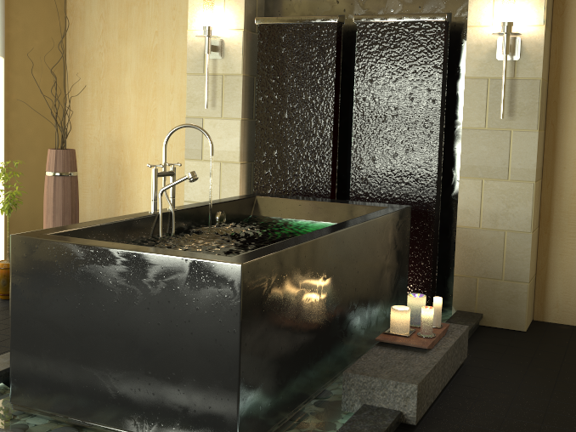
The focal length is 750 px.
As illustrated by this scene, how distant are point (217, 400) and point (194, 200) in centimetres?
291

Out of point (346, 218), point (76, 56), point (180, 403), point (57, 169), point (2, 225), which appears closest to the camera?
point (180, 403)

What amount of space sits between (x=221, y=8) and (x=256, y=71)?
503 mm

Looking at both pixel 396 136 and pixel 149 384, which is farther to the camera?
pixel 396 136

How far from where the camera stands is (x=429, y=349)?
3555 mm

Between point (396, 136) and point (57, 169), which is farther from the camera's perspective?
point (57, 169)

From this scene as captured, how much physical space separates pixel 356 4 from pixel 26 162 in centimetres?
288

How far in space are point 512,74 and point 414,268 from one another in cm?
137

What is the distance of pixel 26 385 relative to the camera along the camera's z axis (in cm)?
314

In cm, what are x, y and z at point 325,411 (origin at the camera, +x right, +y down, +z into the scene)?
(16, 84, 327)

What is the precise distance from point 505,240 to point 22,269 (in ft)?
9.31

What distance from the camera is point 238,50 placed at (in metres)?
5.24

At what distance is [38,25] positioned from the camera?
5.99 metres

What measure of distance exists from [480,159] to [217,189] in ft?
6.19

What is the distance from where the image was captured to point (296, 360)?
10.3ft

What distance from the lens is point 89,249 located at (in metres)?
2.93

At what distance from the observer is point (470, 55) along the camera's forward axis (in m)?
4.56

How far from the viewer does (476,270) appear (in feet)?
15.4

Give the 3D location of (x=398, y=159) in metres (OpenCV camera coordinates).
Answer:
(0.72, -0.37, 4.84)

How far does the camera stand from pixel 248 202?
15.5 feet

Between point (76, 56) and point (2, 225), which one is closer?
point (2, 225)

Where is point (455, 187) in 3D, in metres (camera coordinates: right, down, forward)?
(1.12, -0.19, 4.99)

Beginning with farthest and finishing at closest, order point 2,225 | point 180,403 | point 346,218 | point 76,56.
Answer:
point 76,56
point 2,225
point 346,218
point 180,403
